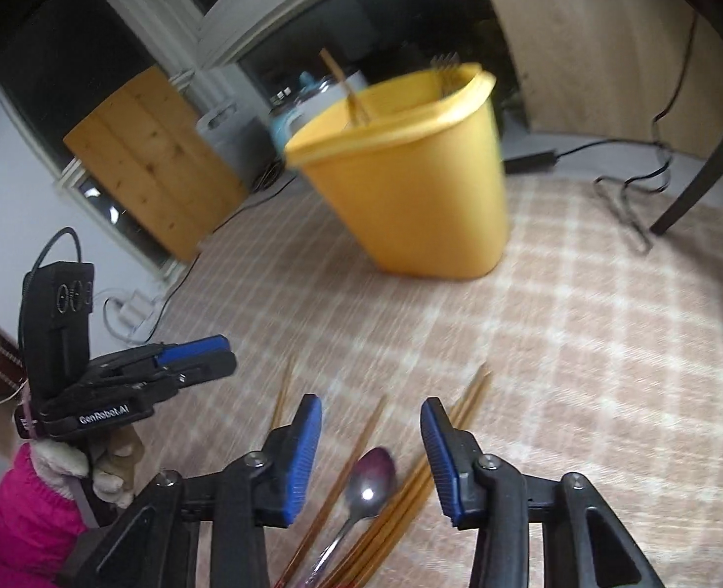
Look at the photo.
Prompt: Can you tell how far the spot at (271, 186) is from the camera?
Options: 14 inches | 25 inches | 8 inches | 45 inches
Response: 25 inches

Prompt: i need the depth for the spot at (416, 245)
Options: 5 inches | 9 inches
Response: 9 inches

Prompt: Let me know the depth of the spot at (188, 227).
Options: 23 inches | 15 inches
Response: 23 inches

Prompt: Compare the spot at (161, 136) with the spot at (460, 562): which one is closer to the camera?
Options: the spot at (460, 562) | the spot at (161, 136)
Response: the spot at (460, 562)

